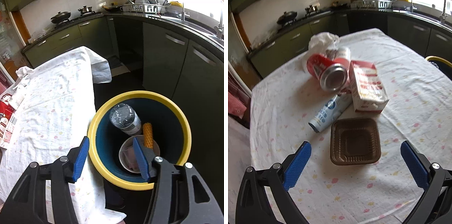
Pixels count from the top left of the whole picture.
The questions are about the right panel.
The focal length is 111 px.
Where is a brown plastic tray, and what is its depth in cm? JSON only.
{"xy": [355, 142], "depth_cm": 17.4}
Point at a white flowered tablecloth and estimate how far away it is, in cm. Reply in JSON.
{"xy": [418, 105], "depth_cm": 19.6}
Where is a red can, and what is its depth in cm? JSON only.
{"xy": [326, 71], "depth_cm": 18.8}
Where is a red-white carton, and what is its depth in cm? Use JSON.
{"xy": [368, 87], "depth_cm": 18.0}
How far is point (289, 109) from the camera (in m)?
0.230
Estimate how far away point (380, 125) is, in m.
0.186
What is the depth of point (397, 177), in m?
0.136
